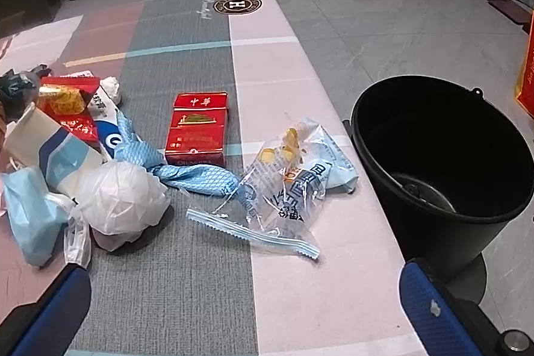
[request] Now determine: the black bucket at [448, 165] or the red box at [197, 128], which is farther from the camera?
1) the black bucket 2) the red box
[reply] 1
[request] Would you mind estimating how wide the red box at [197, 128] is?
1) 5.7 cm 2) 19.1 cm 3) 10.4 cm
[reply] 1
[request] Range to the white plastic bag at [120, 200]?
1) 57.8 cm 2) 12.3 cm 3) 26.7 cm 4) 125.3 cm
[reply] 3
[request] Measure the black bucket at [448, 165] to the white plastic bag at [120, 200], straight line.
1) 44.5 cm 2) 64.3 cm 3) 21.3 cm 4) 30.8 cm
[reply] 1
